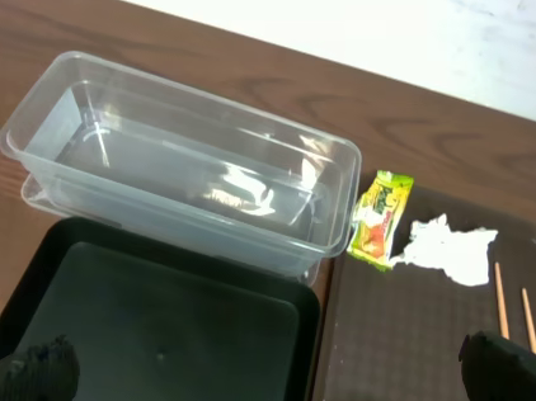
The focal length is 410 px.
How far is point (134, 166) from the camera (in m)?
0.474
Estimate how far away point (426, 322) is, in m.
0.455
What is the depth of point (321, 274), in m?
0.457
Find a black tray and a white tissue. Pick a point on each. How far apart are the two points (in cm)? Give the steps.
Black tray: pixel (189, 329), depth ≈ 40.1 cm
White tissue: pixel (446, 250), depth ≈ 48.0 cm
Offset across the image ≈ 29.2 cm
Depth offset = 48.0 - 40.1 = 7.9 cm
Distance = √(offset across the image² + depth offset²) = √(29.2² + 7.9²) = 30.2 cm
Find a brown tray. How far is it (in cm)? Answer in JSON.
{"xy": [404, 315], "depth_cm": 45.4}
